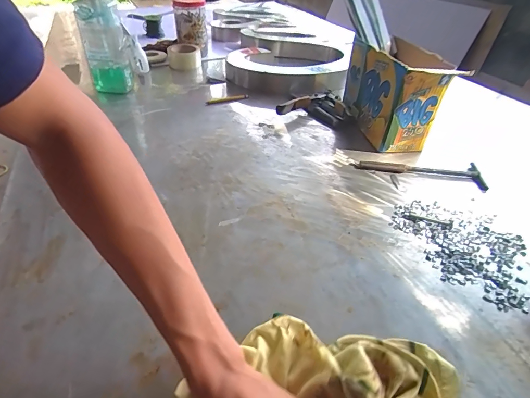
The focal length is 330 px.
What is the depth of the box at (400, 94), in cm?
72.4
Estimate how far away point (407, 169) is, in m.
0.62
